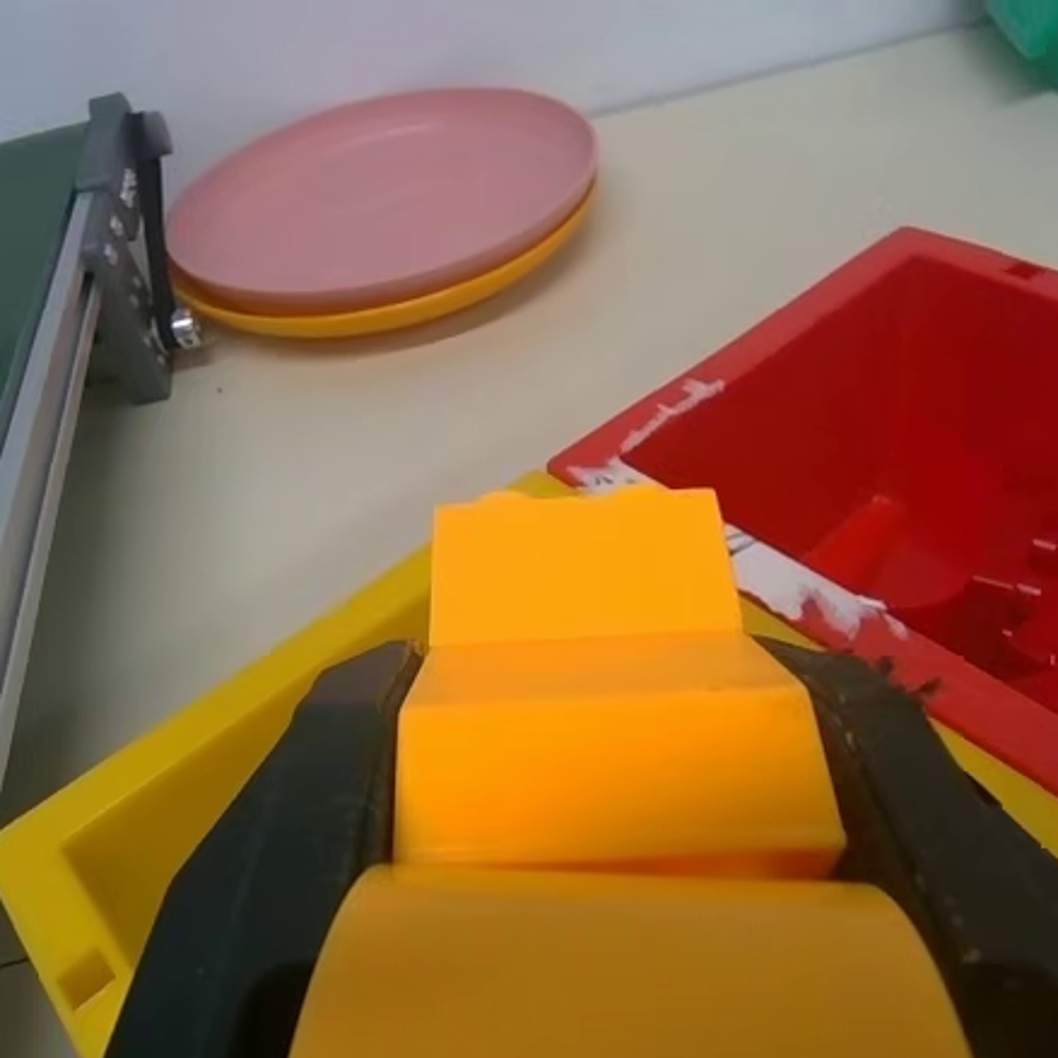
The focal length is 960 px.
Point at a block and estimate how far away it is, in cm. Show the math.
Location: (497, 1013)
Edge pixels: (302, 1012), (953, 1012)
Size in the image = 953 − 302 = 651 px
Actual size ≈ 4.3 cm
Depth = focal length × actual size ÷ size in the image = 960 × 4.3 ÷ 651 = 6.3 cm
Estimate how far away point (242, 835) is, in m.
0.07
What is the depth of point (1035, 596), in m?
0.23
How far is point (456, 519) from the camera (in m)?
0.10
